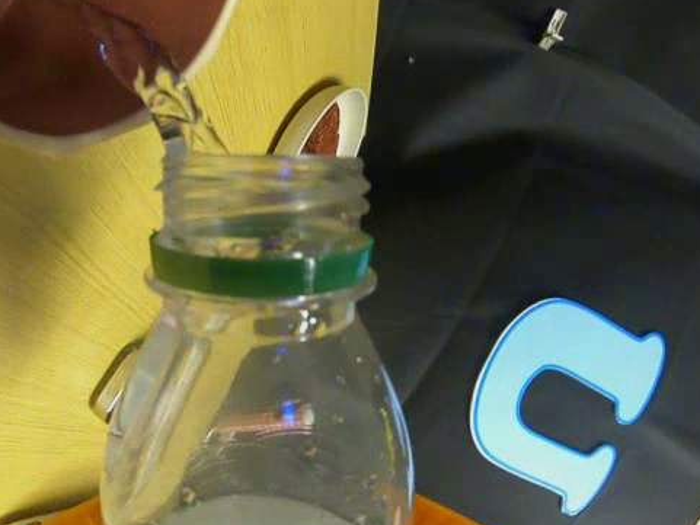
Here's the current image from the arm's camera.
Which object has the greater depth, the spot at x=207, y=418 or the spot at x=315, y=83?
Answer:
The spot at x=315, y=83.
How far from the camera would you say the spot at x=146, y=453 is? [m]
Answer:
0.075 metres.
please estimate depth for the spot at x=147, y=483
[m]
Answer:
0.073 metres.
